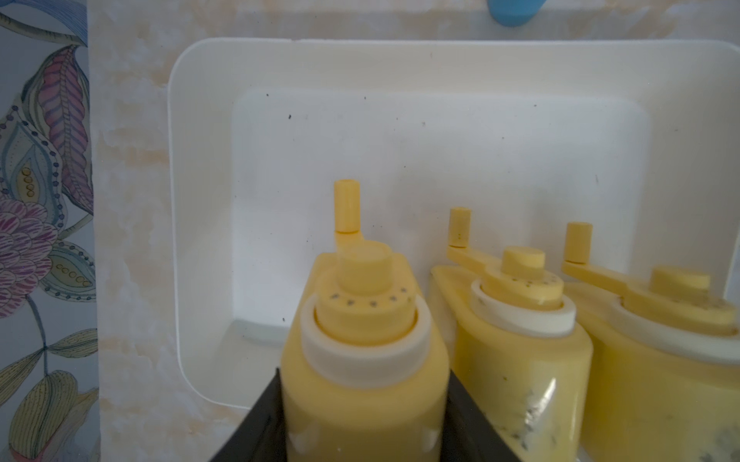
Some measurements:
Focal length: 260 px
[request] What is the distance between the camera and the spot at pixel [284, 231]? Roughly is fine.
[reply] 18 cm
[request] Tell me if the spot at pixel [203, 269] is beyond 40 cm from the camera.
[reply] no
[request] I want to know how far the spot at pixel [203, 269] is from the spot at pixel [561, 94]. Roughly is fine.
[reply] 23 cm
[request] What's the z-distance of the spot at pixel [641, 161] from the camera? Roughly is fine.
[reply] 15 cm
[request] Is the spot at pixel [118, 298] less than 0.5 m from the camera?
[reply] yes
